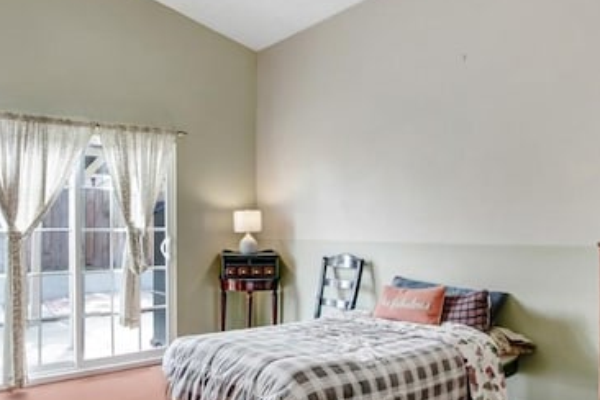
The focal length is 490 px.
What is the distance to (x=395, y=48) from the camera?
13.4 feet

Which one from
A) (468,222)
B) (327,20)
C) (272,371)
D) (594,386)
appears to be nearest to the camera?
(272,371)

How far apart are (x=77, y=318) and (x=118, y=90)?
79.6 inches

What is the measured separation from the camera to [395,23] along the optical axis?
4.08 metres

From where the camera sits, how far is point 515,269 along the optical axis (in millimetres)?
3377

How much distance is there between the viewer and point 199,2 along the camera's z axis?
4465mm

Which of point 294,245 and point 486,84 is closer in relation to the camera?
point 486,84

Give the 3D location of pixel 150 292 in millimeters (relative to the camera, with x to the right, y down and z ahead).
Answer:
(-1417, 872, 4450)

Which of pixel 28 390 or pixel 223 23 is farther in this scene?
pixel 223 23

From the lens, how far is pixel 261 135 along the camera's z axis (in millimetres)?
5191

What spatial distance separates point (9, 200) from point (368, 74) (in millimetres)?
3043

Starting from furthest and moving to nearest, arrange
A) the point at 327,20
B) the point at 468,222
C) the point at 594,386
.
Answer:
the point at 327,20, the point at 468,222, the point at 594,386

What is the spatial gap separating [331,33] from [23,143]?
2.79 meters

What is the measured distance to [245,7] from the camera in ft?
14.7

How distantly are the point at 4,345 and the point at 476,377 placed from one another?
3.29 m

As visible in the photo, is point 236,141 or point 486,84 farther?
point 236,141

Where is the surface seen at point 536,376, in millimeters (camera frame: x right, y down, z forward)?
(1417, 1085, 3260)

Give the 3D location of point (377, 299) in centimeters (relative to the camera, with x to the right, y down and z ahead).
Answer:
(60, 80, 407)

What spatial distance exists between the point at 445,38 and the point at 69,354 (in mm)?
3846

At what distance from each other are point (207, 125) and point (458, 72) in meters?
2.29

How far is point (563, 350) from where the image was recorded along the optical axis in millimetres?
3173

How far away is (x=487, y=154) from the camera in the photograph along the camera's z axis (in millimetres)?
3536

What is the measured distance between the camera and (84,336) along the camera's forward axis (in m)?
3.96
